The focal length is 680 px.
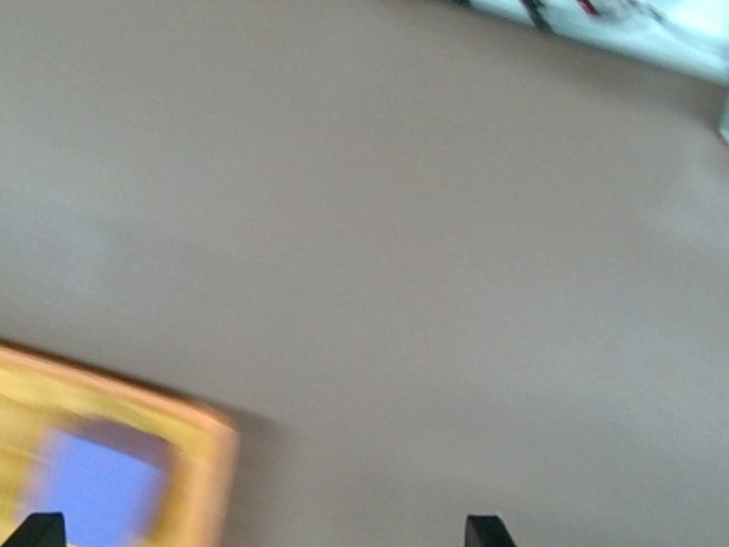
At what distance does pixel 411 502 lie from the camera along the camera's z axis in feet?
1.48

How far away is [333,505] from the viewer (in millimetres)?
446

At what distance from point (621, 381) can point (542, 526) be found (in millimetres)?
111

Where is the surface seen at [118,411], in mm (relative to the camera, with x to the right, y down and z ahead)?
(-151, 85, 401)

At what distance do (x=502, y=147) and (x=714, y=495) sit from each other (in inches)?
10.74

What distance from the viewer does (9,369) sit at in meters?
0.38

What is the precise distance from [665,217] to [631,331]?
0.08 metres

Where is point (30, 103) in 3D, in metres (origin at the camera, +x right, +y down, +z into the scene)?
(-0.231, -0.118, 0.454)

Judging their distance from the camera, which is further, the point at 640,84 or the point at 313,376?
the point at 640,84

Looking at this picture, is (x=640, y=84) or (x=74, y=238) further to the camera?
(x=640, y=84)

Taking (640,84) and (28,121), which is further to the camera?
(640,84)

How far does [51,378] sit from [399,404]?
221mm

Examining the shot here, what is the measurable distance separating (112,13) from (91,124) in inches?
3.15

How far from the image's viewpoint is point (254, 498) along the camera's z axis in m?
0.44

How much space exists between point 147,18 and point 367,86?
160 millimetres

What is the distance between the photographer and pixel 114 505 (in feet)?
1.21

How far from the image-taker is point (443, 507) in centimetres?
45.2

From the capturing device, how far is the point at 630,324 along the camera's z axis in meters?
0.47

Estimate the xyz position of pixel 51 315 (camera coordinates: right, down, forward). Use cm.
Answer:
(-21.3, 2.8, 44.3)

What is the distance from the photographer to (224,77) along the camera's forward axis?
0.47 metres

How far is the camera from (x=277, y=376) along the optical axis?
450 millimetres
